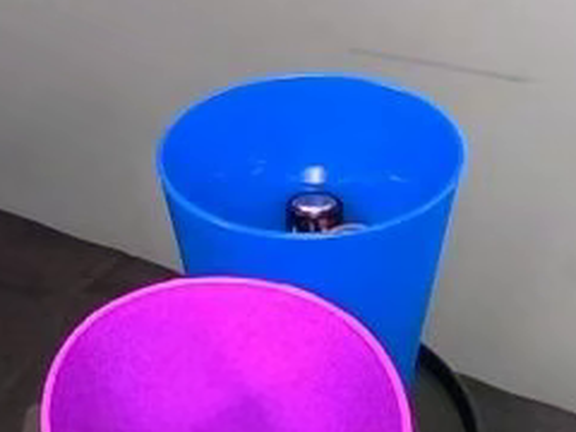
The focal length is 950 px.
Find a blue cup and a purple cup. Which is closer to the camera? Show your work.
Blue cup: pixel (368, 142), depth ~ 22.4 cm
Purple cup: pixel (229, 423), depth ~ 14.3 cm
Depths: 14.3 < 22.4
Closer to the camera: purple cup
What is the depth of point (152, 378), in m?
0.139
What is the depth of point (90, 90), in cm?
85.4
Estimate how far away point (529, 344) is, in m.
0.738
